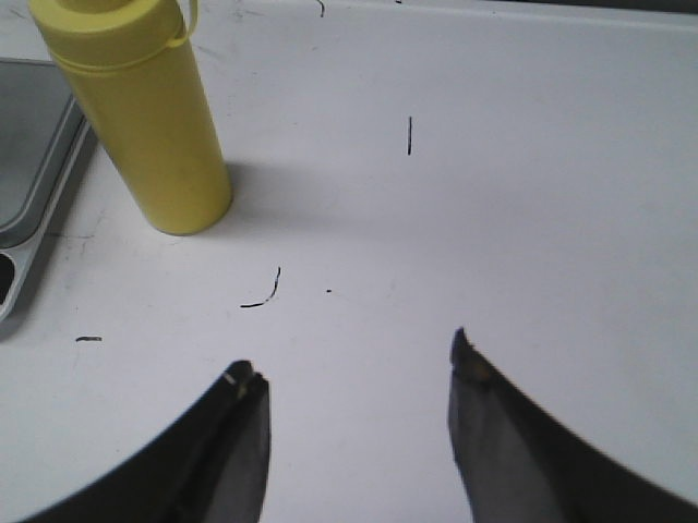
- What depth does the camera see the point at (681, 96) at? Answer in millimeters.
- It's roughly 438 millimeters from the lens.
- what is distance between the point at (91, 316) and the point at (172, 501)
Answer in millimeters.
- Approximately 303 millimeters.
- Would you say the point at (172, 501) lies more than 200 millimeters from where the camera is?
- no
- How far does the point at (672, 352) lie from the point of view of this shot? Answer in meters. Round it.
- Approximately 0.33 meters.
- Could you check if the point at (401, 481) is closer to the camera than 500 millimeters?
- yes
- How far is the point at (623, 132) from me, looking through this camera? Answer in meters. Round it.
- The camera is 0.42 meters from the point at (623, 132).
